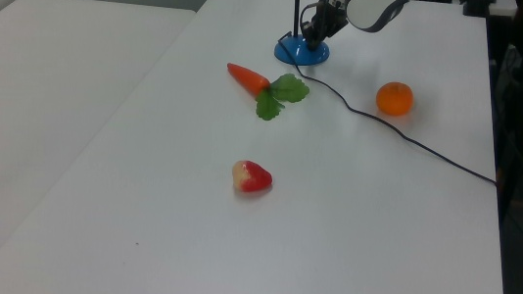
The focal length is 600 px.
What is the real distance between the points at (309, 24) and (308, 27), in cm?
0.8
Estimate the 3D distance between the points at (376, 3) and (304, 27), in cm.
27.0
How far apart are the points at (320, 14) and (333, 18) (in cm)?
3.1
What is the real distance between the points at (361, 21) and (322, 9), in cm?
18.9
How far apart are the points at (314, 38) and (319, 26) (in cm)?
4.8
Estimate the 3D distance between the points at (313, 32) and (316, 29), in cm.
4.4
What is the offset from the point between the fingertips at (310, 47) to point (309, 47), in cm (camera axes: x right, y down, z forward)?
-0.8, 0.3, -1.9
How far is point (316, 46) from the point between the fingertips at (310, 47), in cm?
2.1
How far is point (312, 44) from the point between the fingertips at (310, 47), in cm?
2.6
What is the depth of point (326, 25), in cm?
136.9
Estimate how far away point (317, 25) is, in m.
1.37
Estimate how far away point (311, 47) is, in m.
1.45
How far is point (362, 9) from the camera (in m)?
1.14
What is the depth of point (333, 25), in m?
1.38
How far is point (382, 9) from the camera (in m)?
1.12
